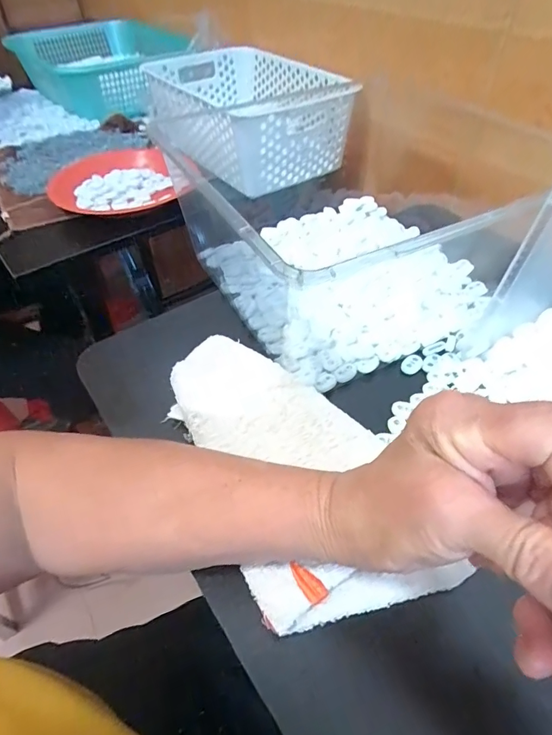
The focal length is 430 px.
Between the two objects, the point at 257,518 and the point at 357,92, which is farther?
the point at 357,92

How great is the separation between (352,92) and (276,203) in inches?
6.88

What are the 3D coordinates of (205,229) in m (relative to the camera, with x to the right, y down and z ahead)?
(-0.104, -0.203, 0.638)

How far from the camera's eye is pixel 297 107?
545mm

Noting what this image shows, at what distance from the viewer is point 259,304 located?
43.2 centimetres

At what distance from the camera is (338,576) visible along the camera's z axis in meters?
0.255

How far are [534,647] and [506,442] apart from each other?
0.274ft

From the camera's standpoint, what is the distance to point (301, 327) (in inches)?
15.75

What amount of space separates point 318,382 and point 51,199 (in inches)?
18.06

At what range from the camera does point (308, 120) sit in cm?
57.2

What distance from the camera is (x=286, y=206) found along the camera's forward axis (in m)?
0.664

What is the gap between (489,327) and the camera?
38.4cm

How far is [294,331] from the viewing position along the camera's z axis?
39.7cm

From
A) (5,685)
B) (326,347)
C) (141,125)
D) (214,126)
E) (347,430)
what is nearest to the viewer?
(5,685)

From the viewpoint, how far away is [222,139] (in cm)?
58.5

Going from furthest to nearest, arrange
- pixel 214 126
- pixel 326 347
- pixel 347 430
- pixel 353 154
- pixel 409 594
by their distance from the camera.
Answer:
pixel 353 154, pixel 214 126, pixel 326 347, pixel 347 430, pixel 409 594

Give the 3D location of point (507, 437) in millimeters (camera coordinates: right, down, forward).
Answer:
(86, 26, 160)

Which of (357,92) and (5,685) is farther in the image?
(357,92)

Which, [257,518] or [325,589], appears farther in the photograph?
[325,589]

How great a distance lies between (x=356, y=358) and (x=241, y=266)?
175mm

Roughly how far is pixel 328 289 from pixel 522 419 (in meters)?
0.295

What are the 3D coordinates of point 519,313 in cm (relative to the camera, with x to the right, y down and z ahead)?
(21.2, -4.7, 37.8)

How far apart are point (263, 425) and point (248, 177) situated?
42.0 cm
